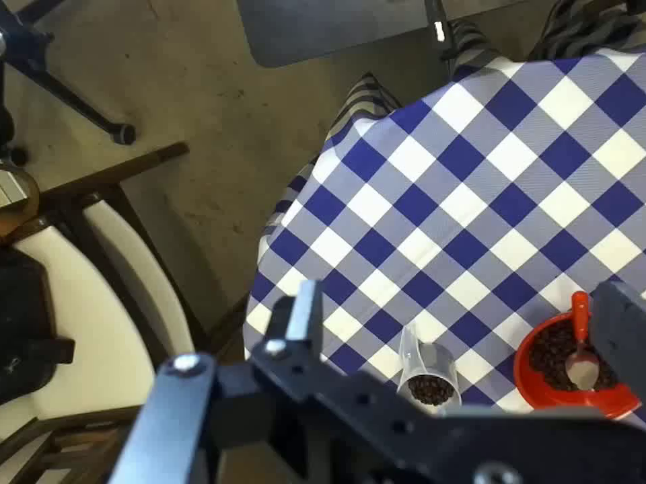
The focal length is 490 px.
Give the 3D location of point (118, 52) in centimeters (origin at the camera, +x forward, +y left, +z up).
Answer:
(141.7, 56.2, 52.5)

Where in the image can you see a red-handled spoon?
(581, 323)

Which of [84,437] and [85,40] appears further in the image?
[85,40]

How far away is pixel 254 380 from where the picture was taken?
112mm

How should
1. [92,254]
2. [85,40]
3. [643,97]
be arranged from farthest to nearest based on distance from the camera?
[85,40], [92,254], [643,97]

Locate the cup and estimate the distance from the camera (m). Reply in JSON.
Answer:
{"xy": [433, 366], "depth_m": 0.626}

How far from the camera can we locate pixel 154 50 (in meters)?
1.392

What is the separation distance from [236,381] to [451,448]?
53mm

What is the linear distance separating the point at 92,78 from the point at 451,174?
1.251 m

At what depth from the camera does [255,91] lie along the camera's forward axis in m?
1.365

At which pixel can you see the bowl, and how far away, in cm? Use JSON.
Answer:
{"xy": [530, 377], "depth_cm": 62.8}

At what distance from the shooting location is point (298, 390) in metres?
0.101

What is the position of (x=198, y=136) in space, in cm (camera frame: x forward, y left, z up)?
(145.8, 35.5, 30.4)

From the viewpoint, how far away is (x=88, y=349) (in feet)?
3.596

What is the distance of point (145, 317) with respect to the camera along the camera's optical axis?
3.807ft

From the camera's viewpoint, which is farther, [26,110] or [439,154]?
[26,110]

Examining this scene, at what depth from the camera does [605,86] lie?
51.8 centimetres

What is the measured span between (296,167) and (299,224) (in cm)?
77.1

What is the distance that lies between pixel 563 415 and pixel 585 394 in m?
0.632

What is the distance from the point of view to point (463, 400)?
70.9 cm
